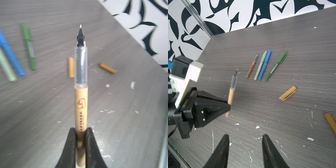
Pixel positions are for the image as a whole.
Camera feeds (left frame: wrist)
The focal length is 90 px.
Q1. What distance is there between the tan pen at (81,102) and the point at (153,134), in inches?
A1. about 12.3 in

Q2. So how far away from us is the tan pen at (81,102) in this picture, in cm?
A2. about 8.0 cm

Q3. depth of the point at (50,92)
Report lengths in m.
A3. about 0.208 m

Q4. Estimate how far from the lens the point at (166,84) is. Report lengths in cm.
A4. about 44.1 cm

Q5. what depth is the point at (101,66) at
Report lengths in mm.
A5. about 304 mm

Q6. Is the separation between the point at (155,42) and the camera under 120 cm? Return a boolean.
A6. true

